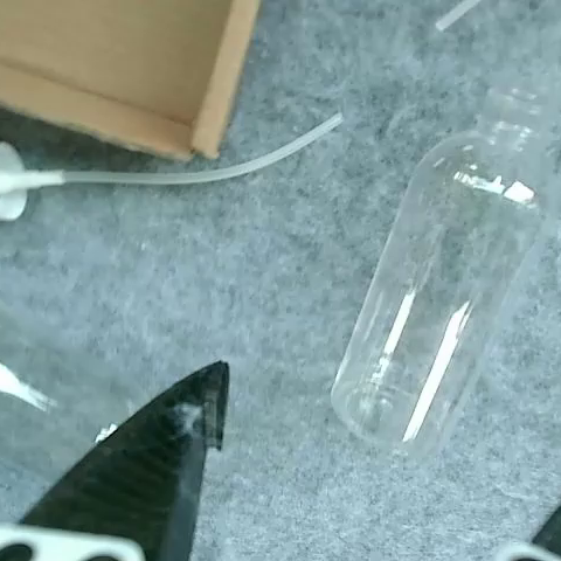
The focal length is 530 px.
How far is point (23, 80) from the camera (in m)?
0.149
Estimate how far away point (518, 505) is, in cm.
21.7
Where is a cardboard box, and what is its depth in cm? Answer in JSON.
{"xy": [131, 73], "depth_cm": 15.9}
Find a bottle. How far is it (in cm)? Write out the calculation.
Location: (471, 215)
Opposite edges: (374, 443), (524, 93)
Size in the image = sqrt((524 - 374)^2 + (443 - 93)^2) = 381 px
Real size: about 13.4 cm
Distance = focal length * real size / size in the image = 530 * 13.4 / 381 = 18.6 cm
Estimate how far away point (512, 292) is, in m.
0.184
